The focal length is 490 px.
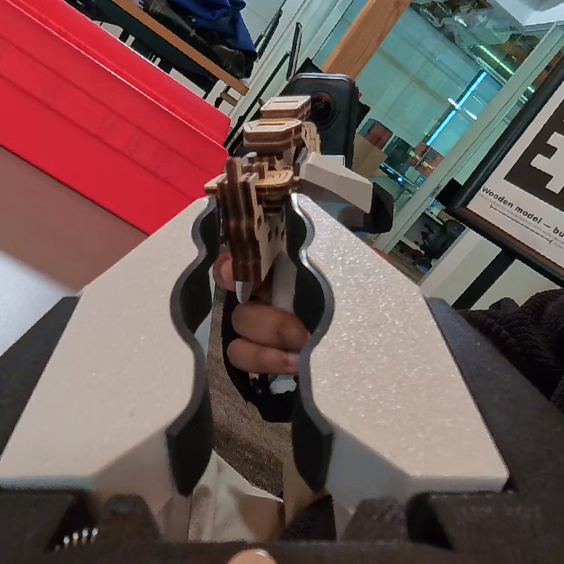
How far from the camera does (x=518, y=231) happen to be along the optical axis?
2.522 feet

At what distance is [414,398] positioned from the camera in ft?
0.253

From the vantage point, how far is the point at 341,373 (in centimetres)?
8.0

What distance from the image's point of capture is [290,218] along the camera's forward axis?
125mm

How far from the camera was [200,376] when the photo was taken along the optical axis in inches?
3.12
